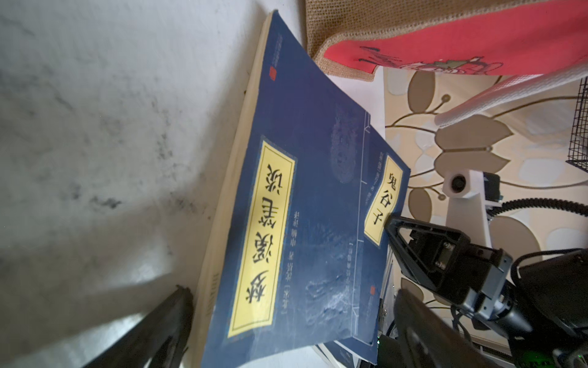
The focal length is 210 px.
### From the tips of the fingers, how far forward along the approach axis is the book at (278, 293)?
~1.2 centimetres

